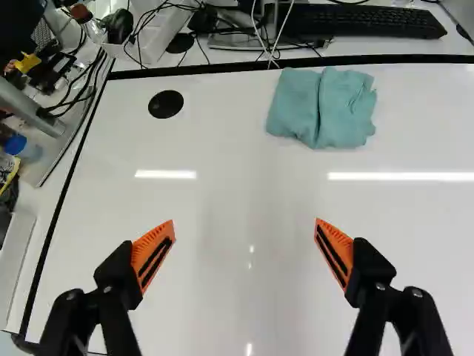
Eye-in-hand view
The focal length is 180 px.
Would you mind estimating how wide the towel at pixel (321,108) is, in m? 0.225 m
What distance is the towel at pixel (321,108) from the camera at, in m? 0.367 m
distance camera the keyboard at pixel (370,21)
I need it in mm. 438 mm
